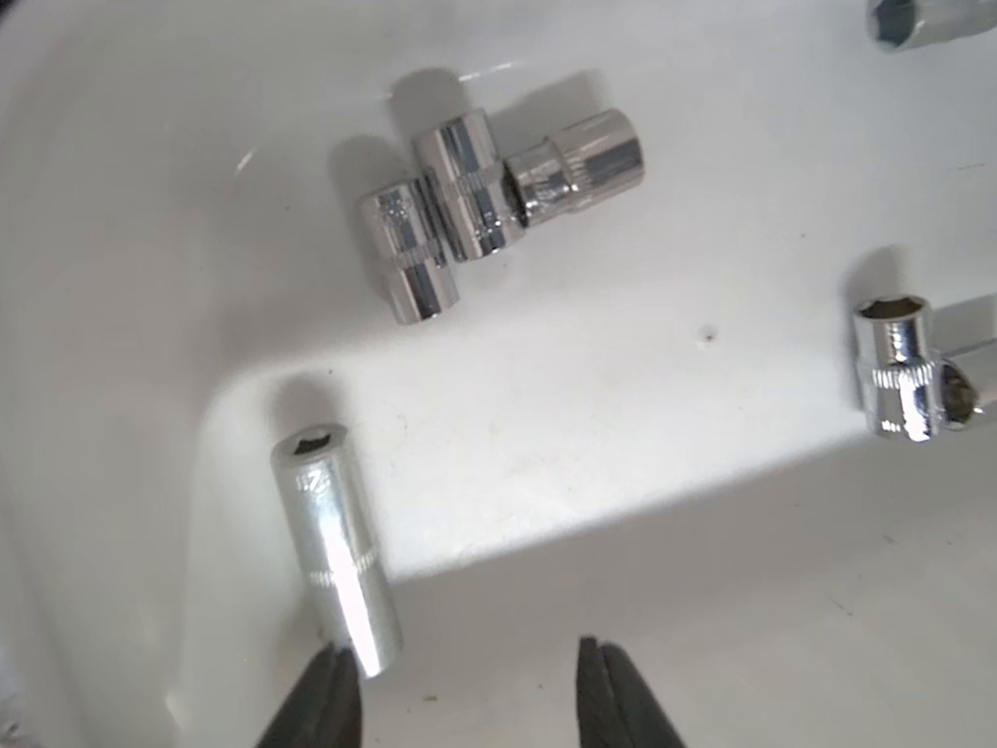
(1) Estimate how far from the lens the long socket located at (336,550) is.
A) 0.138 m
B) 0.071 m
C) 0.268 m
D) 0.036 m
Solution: A
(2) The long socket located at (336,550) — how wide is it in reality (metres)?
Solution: 0.016 m
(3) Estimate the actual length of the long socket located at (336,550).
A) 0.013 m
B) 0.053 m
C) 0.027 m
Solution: B
